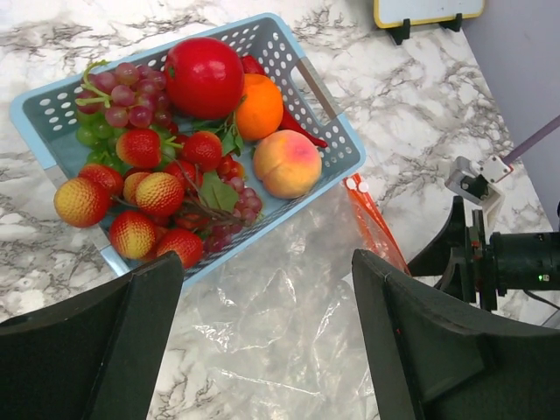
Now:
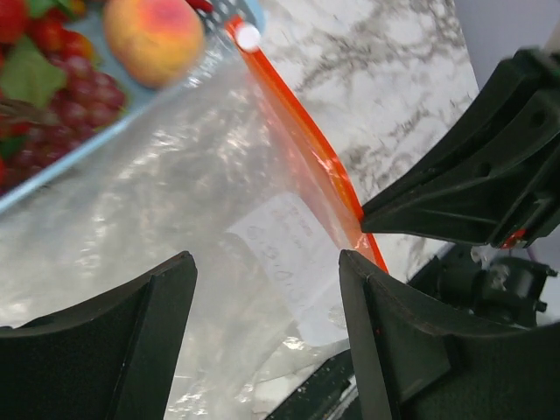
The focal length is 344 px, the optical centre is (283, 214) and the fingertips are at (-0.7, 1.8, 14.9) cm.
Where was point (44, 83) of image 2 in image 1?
[223, 196]
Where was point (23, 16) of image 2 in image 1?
[219, 156]
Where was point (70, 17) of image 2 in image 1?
[238, 153]
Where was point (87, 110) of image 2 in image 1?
[241, 213]
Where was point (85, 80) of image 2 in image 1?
[240, 193]
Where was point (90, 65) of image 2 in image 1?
[243, 183]
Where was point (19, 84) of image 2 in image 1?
[209, 196]
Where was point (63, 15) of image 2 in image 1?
[234, 152]
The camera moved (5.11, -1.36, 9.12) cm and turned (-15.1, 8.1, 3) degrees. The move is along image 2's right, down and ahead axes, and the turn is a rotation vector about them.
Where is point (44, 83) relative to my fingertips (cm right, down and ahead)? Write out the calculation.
Same point in image 1: (223, 196)
Lens distortion: small
Without the rotation = (223, 196) rotated by (15.1, -8.1, -3) degrees = (163, 104)
Disparity in x = 163 - 44 = 119 px
Pixels from centre = 163 - 283 = -120 px
Depth = (focal length × move right - pixels from centre × move ahead) / disparity = (344 × 5.11 - (-120) × 9.12) / 119 = (1757.84 - (-1094.4)) / 119 = 2852.24 / 119 = 24.0 cm
Right of the camera ≈ -17.0 cm
Down from the camera ≈ -9.2 cm
From the fingertips = (right, down, depth) - fingertips = (-17.0, -9.2, 24.0) - (-0.7, 1.8, 14.9) = (-16.3, -11.0, 9.1) cm
Would the fingertips close on that exact spot? no
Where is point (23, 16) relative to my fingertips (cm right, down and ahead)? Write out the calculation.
Same point in image 1: (219, 156)
Lens distortion: small
Without the rotation = (219, 156) rotated by (15.1, -8.1, -3) degrees = (153, 57)
Disparity in x = 153 - 23 = 130 px
Pixels from centre = 153 - 283 = -130 px
Depth = (focal length × move right - pixels from centre × move ahead) / disparity = (344 × 5.11 - (-130) × 9.12) / 130 = (1757.84 - (-1185.6)) / 130 = 2943.44 / 130 = 22.6 cm
Right of the camera ≈ -17.2 cm
Down from the camera ≈ -13.1 cm
From the fingertips = (right, down, depth) - fingertips = (-17.2, -13.1, 22.6) - (-0.7, 1.8, 14.9) = (-16.5, -14.9, 7.7) cm
Would the fingertips close on that exact spot? no
